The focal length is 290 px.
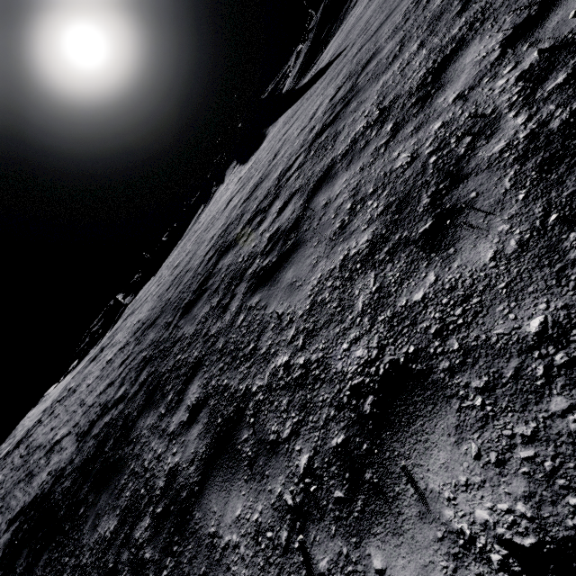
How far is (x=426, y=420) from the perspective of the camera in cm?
165

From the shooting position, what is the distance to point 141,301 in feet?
70.5

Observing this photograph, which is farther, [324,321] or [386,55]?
[386,55]

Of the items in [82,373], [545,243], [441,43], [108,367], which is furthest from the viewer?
[82,373]

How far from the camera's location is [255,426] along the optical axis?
2.94 m

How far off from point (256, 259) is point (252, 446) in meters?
3.54

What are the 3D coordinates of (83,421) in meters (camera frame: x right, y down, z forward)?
(-7.95, 5.19, 11.18)

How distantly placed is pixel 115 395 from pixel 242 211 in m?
7.27

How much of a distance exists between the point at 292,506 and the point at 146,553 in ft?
8.71

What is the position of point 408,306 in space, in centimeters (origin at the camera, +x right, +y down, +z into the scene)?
(89, 14, 214)

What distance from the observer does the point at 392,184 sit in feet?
10.3

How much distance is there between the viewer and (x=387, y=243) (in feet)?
8.87

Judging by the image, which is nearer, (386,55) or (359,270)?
(359,270)

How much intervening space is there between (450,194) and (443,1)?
490 cm

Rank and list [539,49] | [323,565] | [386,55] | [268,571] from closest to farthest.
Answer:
1. [323,565]
2. [268,571]
3. [539,49]
4. [386,55]

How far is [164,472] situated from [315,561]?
3150 mm

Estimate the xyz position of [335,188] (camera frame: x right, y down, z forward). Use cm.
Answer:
(72, -151, 438)

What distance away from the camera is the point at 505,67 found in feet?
8.70

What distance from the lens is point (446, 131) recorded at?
2.86 meters

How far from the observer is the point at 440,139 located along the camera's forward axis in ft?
9.43

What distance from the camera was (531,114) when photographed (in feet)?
7.02

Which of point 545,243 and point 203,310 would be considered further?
point 203,310

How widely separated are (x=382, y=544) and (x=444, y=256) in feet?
5.94
